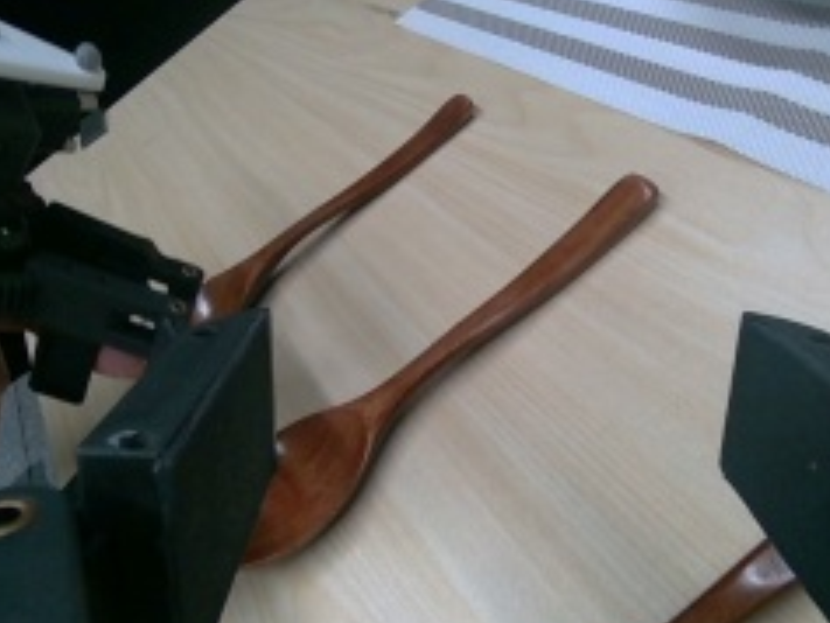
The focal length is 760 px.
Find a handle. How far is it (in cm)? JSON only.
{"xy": [632, 197], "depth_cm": 24.2}
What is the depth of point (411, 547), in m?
0.208
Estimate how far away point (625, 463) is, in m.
0.195
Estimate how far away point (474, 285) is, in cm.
26.1
